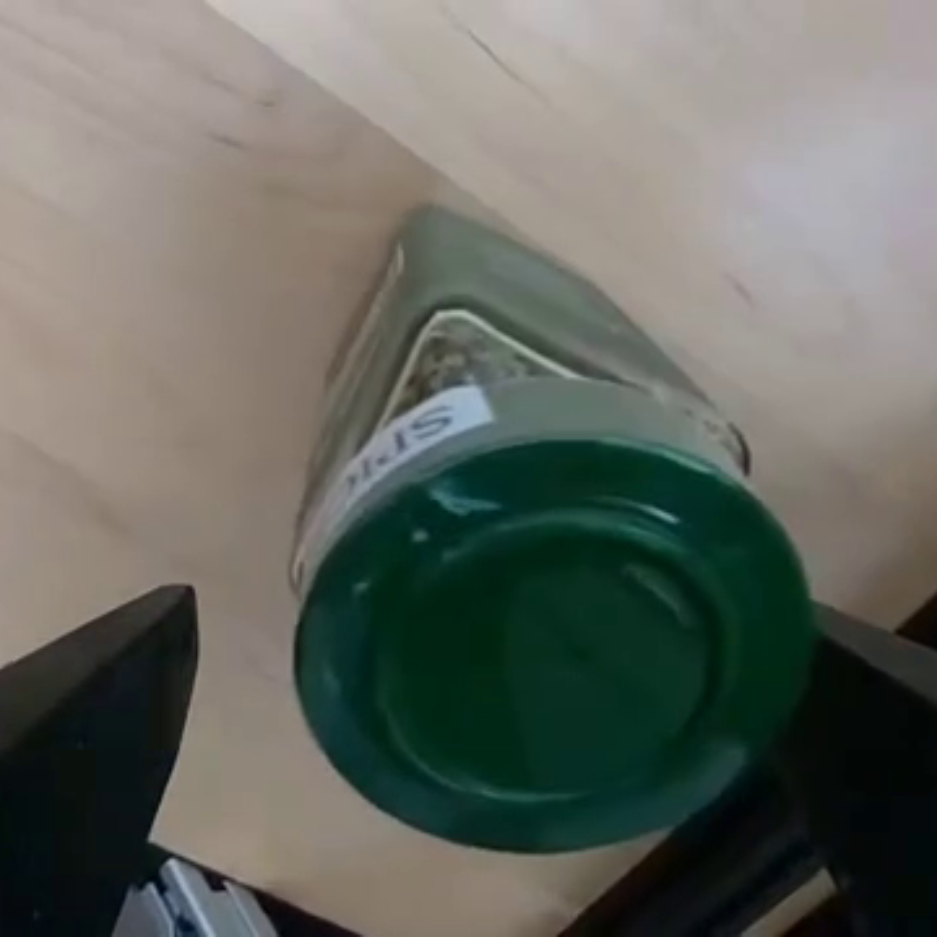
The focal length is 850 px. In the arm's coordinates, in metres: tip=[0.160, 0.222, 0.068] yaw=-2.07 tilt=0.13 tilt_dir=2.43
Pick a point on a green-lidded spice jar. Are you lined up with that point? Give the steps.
Green-lidded spice jar: at (558, 628)
Where the gripper would land: (475, 619)
Error right in the image ≈ 0.004 m
Error up in the image ≈ 0.023 m
Image right, in the arm's axes = (cos(yaw), sin(yaw)) = (cos(-2.07), sin(-2.07)) = (-0.479, -0.878)
Image up, in the arm's axes = (-sin(yaw), cos(yaw)) = (0.878, -0.479)
Move = error right × image right + error up × image up = 0.004 × (-0.479, -0.878) + 0.023 × (0.878, -0.479) = (0.018, -0.015) m
New position = tip + move = (0.160, 0.222) + (0.018, -0.015) = (0.178, 0.207) m
Distance to move = √(0.018² + (-0.015)²) = 0.023 m
Lined up (within 0.02 m)? 0.023 ≥ 0.02, so no
